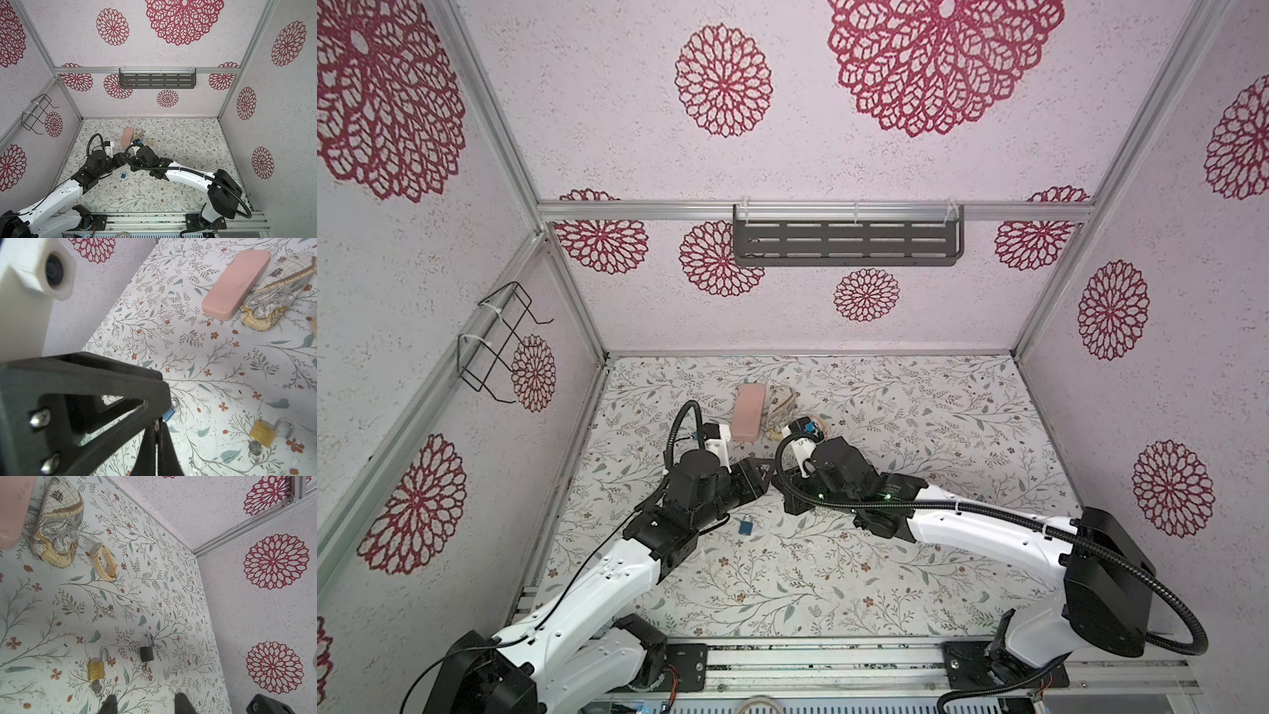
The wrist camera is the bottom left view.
what's the side-to-side gap from the fingers to the map-print pouch at (x=59, y=523)
Answer: 128 mm left
In the approach direction, what's the distance between the fingertips and the map-print pouch at (x=59, y=523)?
Answer: 220 mm
whats the distance gripper tips -> the black padlock at (x=147, y=652)
Answer: 272 mm
In the gripper frame, how far must I translate up or down so I'm aligned with the map-print pouch at (x=59, y=523)?
Answer: 73 mm up
What is the separation between the fingertips and the brass padlock at (x=96, y=668)?
Answer: 194 mm
In order to align with the key at (x=96, y=688), should the arm translate left or right?
Answer: left
